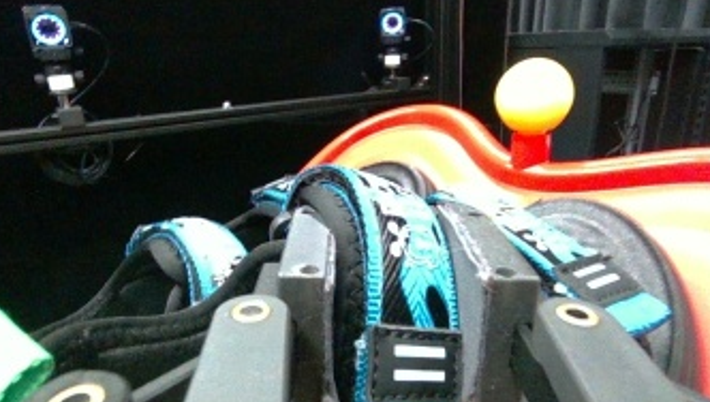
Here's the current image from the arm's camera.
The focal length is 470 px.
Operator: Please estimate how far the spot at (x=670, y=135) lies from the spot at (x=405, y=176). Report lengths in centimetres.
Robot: 181.2 centimeters.
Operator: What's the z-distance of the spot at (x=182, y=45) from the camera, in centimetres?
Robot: 105.3 centimeters.
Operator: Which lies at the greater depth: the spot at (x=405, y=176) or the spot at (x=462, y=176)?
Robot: The spot at (x=462, y=176).
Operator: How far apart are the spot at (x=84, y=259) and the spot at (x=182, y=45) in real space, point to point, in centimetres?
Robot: 54.6 centimeters.
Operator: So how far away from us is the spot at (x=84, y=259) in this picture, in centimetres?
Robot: 105.9 centimeters.
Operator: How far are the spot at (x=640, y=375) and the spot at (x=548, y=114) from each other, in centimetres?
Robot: 16.3 centimeters.
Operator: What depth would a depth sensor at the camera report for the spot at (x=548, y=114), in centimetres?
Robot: 20.4 centimeters.
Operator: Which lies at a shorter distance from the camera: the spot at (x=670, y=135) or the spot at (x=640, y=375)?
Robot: The spot at (x=640, y=375).
